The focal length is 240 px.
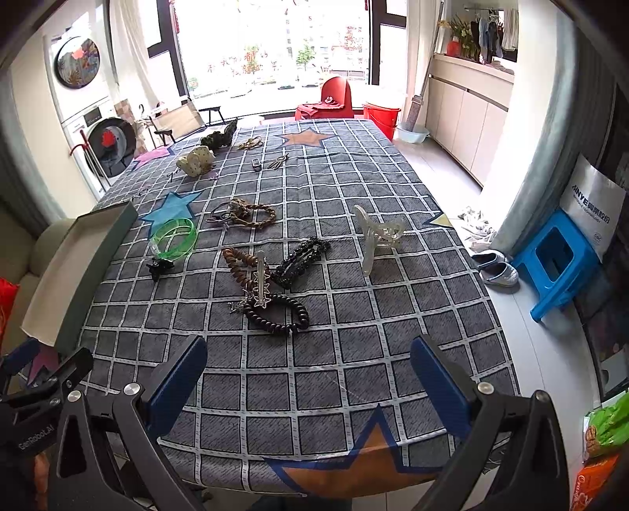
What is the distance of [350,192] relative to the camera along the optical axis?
35.3 centimetres

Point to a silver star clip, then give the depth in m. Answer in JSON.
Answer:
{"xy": [260, 281], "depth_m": 0.238}

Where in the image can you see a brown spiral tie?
[234,265]

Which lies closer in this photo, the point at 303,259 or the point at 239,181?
the point at 303,259

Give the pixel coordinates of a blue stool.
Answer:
(553, 259)

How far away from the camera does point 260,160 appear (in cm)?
44.5

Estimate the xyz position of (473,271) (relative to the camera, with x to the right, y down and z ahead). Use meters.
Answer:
(0.197, 0.003, 0.239)

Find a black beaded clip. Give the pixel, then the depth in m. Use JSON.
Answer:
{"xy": [301, 261], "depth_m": 0.264}

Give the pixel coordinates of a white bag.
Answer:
(591,214)

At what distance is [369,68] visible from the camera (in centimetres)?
154.2

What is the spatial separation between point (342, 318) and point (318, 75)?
2.262 m

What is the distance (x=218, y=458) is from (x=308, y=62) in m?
2.404

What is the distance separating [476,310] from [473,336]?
31mm

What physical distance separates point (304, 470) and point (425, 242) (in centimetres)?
28.0

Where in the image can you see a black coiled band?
(282, 312)

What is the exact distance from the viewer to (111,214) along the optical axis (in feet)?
1.155

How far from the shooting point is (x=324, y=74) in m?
1.634

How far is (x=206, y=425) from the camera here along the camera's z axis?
0.537 ft

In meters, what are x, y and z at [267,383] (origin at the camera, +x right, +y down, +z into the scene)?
(-0.034, 0.098, 0.190)

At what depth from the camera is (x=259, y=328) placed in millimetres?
224

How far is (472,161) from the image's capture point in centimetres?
125.6

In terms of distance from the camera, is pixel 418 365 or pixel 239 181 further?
pixel 239 181

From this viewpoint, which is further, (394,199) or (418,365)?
(394,199)
